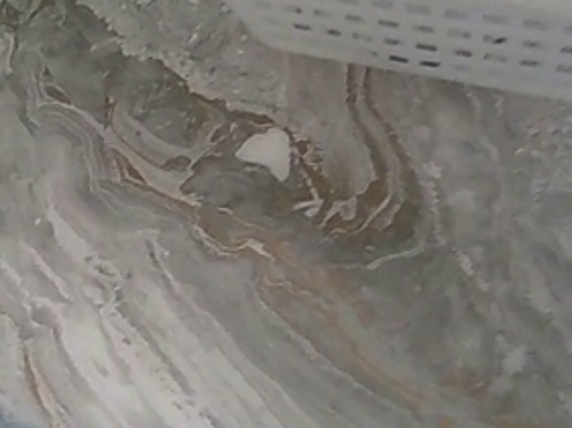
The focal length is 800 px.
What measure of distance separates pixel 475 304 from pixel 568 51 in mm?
79

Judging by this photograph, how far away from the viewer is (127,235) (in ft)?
0.925

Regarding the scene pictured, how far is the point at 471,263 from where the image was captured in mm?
260

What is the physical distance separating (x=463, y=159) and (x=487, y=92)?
2.8 cm

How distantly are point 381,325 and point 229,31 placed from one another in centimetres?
13.2

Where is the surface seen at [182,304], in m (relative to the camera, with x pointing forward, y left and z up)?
(0.268, 0.035, -0.030)

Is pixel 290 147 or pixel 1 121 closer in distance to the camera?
pixel 290 147

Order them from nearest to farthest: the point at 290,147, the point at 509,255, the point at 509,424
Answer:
the point at 509,424 < the point at 509,255 < the point at 290,147

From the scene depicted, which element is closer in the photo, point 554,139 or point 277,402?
point 277,402

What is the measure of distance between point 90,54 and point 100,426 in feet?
0.495

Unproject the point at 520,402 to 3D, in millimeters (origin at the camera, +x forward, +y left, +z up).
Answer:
(240, -64, -52)

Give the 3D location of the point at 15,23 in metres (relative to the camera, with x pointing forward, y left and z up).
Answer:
(0.337, 0.121, 0.084)

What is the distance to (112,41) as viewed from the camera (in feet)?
1.058

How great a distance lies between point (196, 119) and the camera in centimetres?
29.9

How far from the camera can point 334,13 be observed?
0.245 metres

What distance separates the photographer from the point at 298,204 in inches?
10.91

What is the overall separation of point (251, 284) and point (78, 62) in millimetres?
125

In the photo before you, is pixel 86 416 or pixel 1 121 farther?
pixel 1 121

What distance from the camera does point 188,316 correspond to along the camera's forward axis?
26.5 cm

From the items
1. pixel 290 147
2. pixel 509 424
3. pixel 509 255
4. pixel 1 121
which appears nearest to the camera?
pixel 509 424

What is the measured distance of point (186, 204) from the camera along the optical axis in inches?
11.17

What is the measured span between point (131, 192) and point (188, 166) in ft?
0.076

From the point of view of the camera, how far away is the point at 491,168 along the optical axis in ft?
0.893
